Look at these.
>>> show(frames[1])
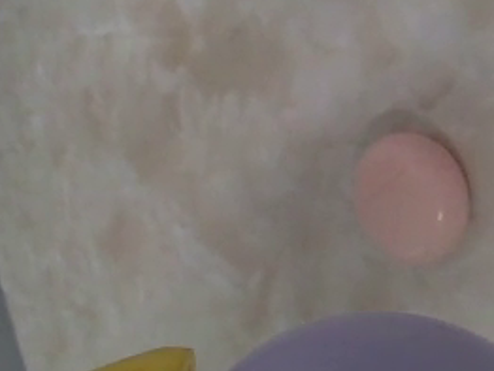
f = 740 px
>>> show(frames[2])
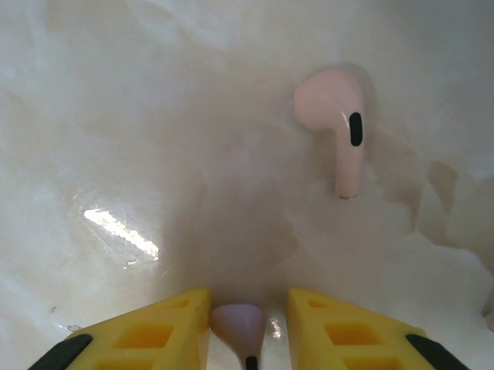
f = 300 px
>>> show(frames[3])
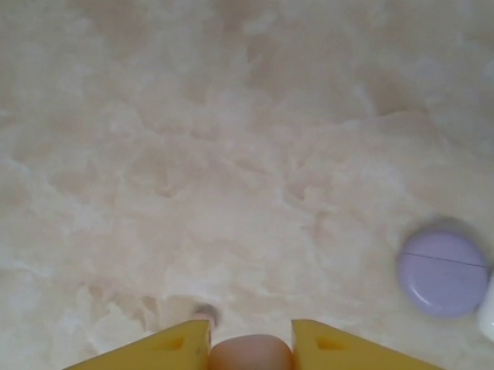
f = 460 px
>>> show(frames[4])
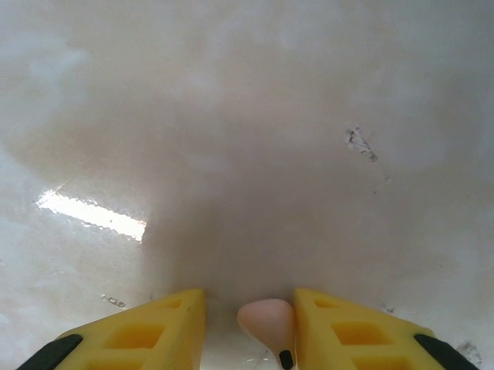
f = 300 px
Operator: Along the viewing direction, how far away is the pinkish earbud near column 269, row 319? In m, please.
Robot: 0.089 m.
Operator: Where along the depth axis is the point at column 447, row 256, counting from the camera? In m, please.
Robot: 0.090 m.
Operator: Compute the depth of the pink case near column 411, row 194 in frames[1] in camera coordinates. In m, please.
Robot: 0.262 m.
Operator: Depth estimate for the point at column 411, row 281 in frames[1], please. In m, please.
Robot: 0.295 m.
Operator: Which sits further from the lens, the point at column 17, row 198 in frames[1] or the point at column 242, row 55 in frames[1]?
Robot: The point at column 17, row 198 in frames[1].
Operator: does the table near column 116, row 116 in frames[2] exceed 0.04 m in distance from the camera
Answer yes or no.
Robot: Yes.
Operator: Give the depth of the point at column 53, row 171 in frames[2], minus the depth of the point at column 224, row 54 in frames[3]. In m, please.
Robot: -0.232 m.
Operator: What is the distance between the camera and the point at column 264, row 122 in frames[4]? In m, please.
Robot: 0.080 m.
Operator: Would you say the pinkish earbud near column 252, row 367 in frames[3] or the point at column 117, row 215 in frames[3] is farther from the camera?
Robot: The point at column 117, row 215 in frames[3].
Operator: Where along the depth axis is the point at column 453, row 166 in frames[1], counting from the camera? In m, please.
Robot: 0.256 m.
